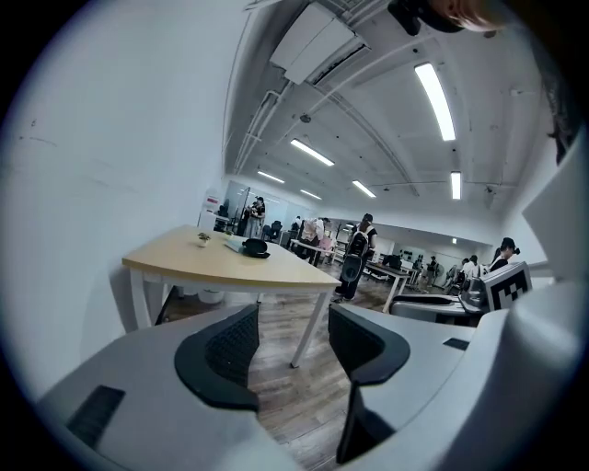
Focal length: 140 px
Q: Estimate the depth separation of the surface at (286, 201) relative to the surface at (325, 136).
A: 257 centimeters
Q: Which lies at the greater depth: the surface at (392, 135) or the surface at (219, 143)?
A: The surface at (392, 135)
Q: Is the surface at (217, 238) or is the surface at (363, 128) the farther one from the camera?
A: The surface at (363, 128)
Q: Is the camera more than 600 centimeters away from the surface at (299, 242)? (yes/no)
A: No
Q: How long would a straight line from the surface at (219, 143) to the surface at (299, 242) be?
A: 241 centimeters
